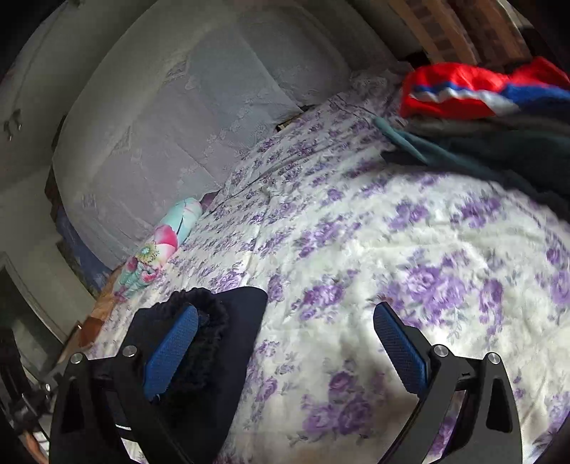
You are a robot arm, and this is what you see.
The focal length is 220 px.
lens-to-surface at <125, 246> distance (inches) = 41.2
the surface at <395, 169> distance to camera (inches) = 10.5
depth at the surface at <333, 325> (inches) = 5.9
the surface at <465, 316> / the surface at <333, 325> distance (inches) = 3.6
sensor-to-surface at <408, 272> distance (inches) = 5.5
